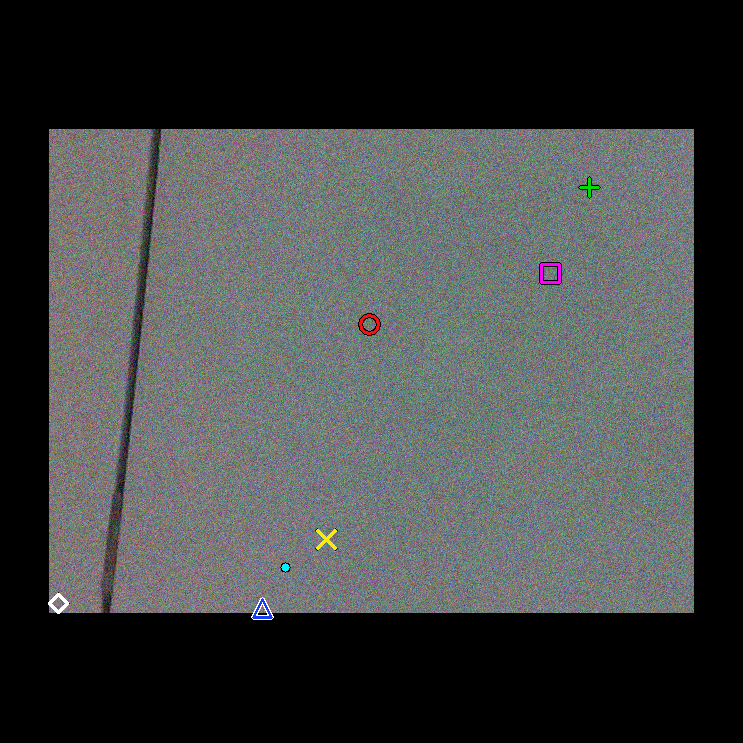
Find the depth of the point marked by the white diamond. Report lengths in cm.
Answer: Around 45.1 centimeters.
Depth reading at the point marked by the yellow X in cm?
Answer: That's 44.0 centimeters.
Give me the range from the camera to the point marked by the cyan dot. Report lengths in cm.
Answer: Maybe 44.1 centimeters.
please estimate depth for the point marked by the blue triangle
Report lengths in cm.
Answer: 44.2 centimeters, roughly.
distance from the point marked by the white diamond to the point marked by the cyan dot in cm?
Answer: About 10.1 centimeters.
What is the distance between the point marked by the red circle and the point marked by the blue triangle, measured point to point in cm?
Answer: Roughly 13.2 centimeters.
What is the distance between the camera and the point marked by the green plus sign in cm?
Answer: That's 43.5 centimeters.
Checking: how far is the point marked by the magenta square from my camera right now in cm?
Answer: Depth: 43.5 centimeters.
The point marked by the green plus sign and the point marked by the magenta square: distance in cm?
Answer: Roughly 4.1 centimeters.
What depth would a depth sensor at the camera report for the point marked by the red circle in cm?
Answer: Approximately 44.2 centimeters.
